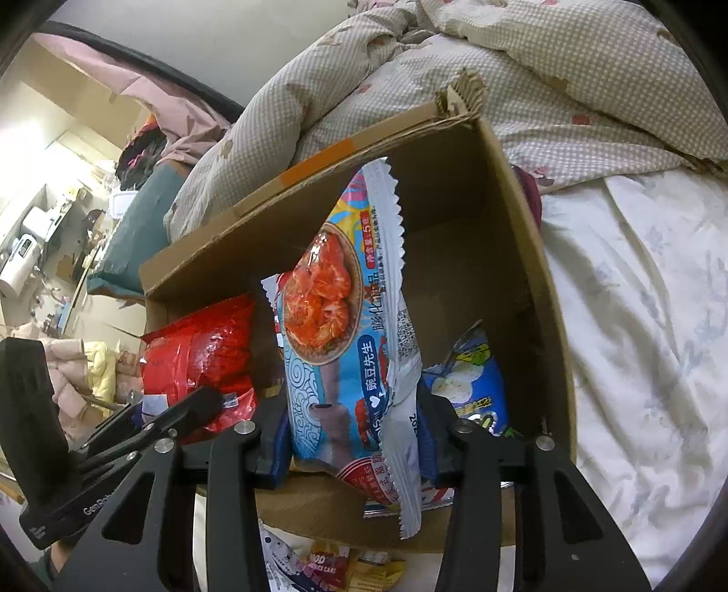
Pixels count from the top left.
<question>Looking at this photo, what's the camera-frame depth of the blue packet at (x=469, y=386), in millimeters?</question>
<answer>Approx. 129 millimeters.</answer>
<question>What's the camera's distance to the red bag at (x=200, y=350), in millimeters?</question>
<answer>Approx. 158 millimeters.</answer>
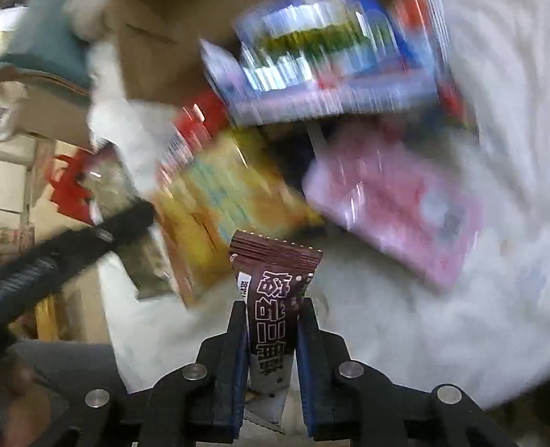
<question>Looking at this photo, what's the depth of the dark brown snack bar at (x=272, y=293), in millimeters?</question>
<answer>Approx. 105 millimeters.</answer>
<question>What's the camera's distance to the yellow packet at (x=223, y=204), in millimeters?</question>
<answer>Approx. 256 millimeters.</answer>
